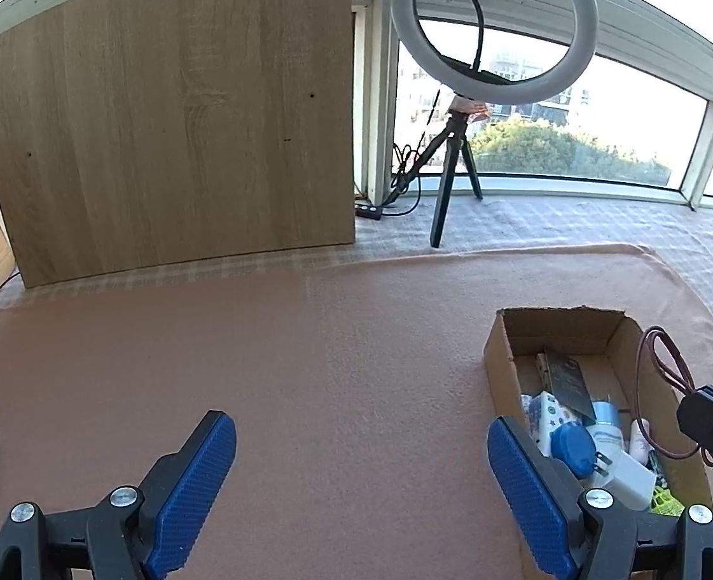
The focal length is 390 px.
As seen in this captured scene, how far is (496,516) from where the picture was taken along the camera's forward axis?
0.264 metres

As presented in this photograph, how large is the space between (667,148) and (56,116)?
1.240 metres

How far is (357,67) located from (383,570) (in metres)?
0.612

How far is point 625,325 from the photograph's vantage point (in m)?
0.355

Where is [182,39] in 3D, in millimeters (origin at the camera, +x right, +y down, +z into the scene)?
(-213, -310, 373)

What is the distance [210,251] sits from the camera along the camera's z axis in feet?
1.704

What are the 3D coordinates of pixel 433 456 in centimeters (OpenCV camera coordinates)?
(6.6, 14.2, 30.9)

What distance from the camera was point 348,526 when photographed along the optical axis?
0.263 meters

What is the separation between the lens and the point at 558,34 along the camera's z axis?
1.597ft

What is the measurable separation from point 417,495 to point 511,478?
0.731 feet

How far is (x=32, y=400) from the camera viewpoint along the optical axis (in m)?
0.324

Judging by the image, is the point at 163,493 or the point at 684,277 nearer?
the point at 163,493

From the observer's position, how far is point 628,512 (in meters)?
0.059

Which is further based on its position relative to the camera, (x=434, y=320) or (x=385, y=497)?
(x=434, y=320)

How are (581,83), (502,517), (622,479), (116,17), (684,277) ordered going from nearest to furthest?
(622,479)
(502,517)
(116,17)
(684,277)
(581,83)

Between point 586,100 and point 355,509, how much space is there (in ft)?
2.677

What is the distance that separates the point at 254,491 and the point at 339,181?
1.261 ft

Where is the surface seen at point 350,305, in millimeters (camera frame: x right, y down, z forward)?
(-7, 18, 451)

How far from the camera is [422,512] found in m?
0.271

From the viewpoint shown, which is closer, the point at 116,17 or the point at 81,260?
the point at 116,17

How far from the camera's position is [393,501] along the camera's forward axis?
0.915ft

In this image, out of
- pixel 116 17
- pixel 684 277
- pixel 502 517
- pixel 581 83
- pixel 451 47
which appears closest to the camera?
pixel 502 517

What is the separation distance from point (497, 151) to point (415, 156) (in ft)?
0.740
